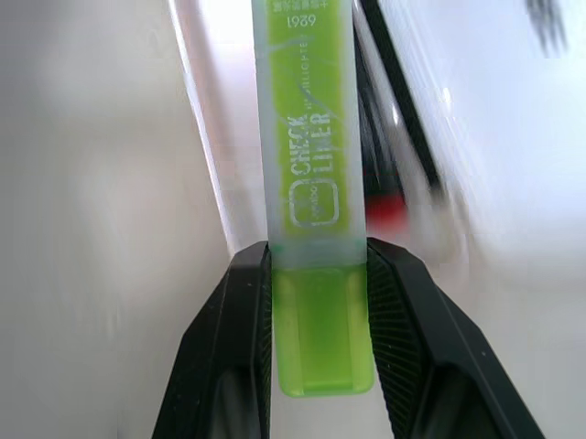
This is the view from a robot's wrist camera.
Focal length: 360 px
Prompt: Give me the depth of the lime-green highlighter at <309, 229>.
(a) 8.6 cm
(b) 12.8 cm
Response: a

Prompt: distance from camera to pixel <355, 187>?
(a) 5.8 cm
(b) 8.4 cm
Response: b

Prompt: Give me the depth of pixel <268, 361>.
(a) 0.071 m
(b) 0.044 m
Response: a

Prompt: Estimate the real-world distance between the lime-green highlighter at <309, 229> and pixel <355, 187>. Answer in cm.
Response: 1.4 cm

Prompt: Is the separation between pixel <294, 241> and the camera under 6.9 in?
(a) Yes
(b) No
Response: a

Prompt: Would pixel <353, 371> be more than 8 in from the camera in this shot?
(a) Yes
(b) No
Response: b

